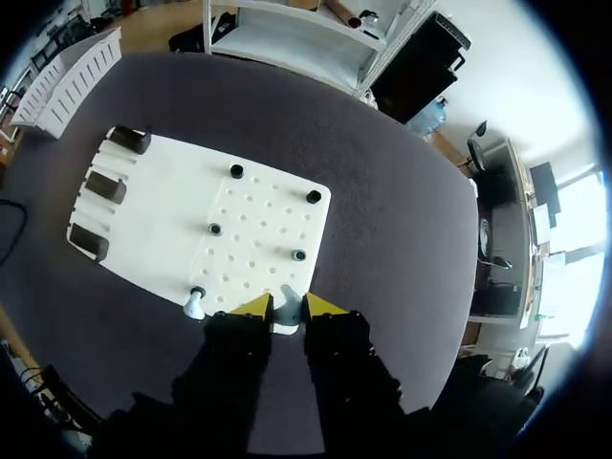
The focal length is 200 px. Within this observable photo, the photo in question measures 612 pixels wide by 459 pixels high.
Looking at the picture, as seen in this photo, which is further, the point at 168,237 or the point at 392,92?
the point at 392,92

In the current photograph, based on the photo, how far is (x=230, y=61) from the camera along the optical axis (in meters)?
0.229

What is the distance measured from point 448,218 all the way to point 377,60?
1156mm

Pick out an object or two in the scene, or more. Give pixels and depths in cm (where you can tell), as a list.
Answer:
- board (173,207): 17.1 cm
- small pale earbud (286,301)

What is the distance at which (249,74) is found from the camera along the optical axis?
23.1 centimetres

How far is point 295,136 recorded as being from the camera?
0.227 m

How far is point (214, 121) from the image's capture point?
204mm

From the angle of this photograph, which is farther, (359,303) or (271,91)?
(271,91)

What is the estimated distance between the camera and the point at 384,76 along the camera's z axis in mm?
1080

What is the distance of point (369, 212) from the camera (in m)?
0.233

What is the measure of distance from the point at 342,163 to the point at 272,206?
0.348 ft

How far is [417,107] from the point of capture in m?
1.103

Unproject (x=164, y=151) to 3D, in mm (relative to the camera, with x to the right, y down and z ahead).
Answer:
(-140, -78, 177)

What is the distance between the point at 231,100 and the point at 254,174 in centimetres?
11.5

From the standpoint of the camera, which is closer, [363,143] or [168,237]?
[168,237]

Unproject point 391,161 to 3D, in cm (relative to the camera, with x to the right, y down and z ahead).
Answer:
(14.2, -9.1, 26.2)

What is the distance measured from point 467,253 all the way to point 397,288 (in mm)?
219

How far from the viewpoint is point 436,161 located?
30.2 cm
